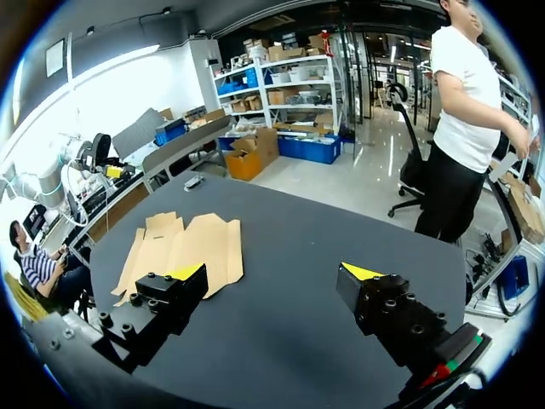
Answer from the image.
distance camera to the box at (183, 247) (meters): 0.44
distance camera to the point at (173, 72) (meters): 2.37
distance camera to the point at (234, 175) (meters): 2.24
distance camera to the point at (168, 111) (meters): 2.60
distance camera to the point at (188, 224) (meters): 0.51
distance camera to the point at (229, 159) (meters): 2.13
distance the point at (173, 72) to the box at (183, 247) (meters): 3.77
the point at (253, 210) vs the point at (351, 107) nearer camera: point at (253, 210)
